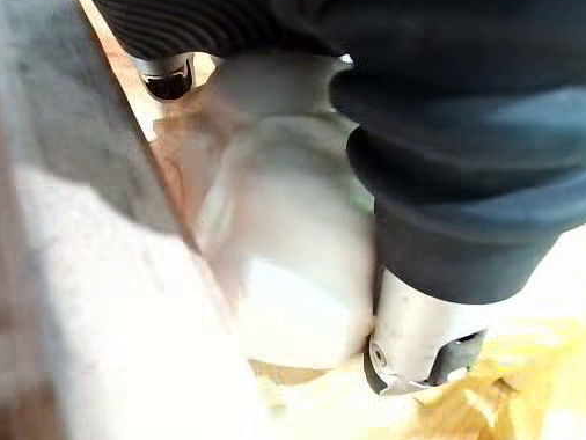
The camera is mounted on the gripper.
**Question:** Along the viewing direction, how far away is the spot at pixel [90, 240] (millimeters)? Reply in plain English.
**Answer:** Depth: 74 mm.

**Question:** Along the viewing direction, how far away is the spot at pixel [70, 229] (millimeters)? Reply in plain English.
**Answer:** Depth: 75 mm.

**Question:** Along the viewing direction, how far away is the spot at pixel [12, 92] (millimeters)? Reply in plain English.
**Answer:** Depth: 95 mm.

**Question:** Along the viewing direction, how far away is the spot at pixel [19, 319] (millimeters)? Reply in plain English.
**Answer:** Depth: 68 mm.

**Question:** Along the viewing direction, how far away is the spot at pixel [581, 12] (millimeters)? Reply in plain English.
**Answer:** Depth: 54 mm.

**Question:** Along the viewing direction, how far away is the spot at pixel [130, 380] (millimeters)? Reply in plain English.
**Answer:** Depth: 60 mm.

